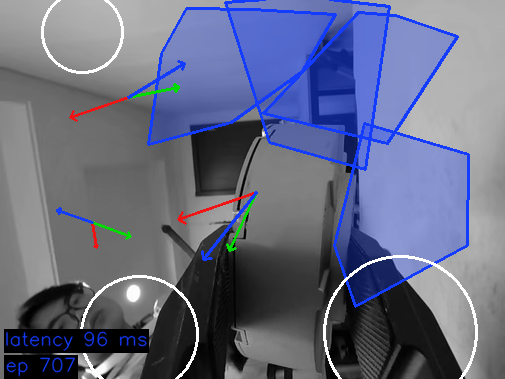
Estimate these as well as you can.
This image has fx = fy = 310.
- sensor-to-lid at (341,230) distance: 8.4cm
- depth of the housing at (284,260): 7.9cm
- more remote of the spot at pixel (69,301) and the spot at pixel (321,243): the spot at pixel (69,301)
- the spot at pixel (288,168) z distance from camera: 8.7cm
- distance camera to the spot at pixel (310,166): 8.5cm
